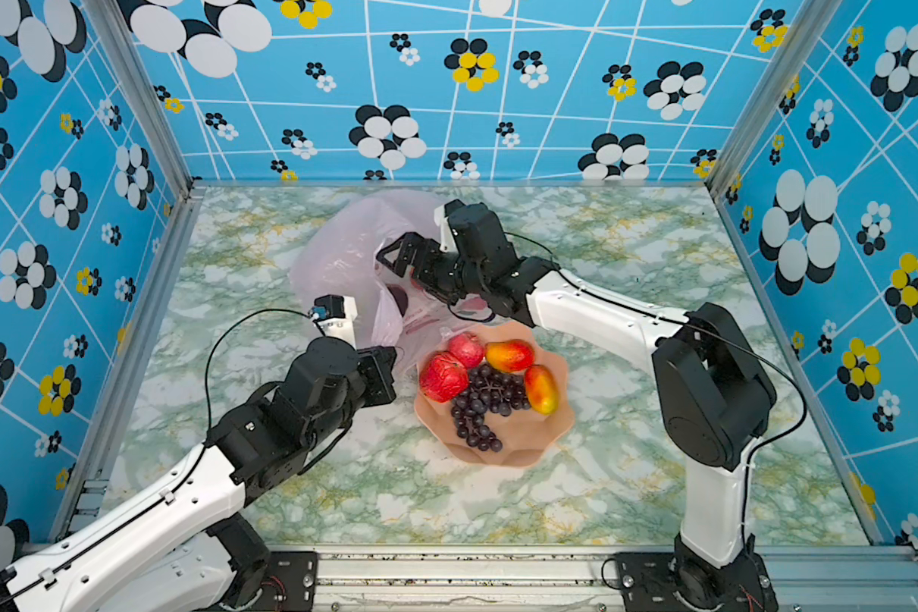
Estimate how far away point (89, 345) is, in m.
0.94
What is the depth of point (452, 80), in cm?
108.0
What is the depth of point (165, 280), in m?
1.10
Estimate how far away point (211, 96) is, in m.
1.10
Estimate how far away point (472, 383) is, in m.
0.88
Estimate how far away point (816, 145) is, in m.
0.97
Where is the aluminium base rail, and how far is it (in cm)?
(451, 608), 73.7 cm
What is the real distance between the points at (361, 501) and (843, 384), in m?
0.79
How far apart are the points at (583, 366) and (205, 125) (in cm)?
87.7
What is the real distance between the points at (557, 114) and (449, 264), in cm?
51.2
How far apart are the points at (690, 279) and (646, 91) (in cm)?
37.5
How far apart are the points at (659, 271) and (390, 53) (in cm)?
66.2
